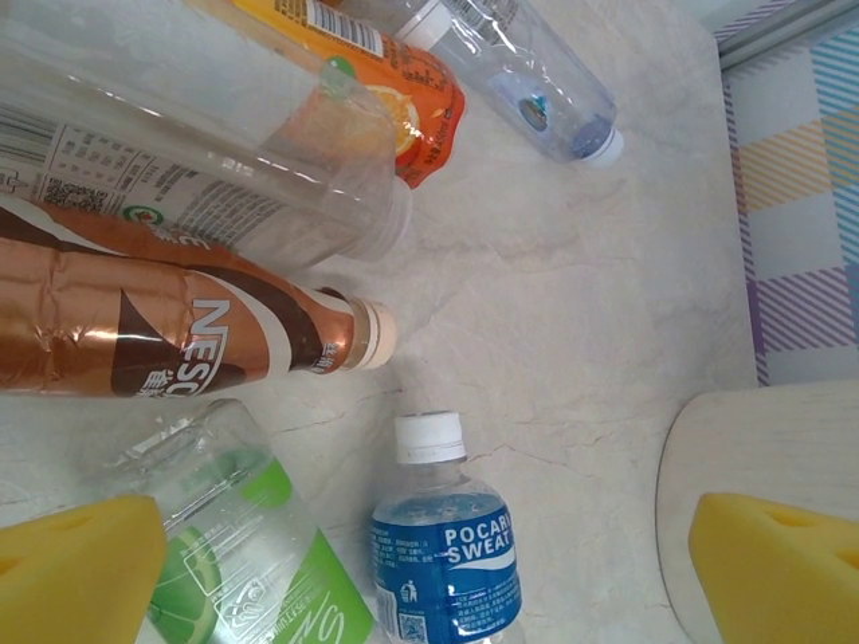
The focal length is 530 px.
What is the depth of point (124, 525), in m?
0.08
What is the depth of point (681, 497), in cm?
39.5
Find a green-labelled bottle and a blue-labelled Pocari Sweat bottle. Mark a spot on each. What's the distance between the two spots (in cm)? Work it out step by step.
Green-labelled bottle: pixel (257, 578), depth ~ 16.0 cm
Blue-labelled Pocari Sweat bottle: pixel (443, 565), depth ~ 20.5 cm
Offset across the image ~ 6.1 cm
Depth offset = 20.5 - 16.0 = 4.5 cm
Total distance = sqrt(offset across the image**2 + depth offset**2) = sqrt(6.1**2 + 4.5**2) = 7.6 cm
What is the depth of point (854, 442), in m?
0.33
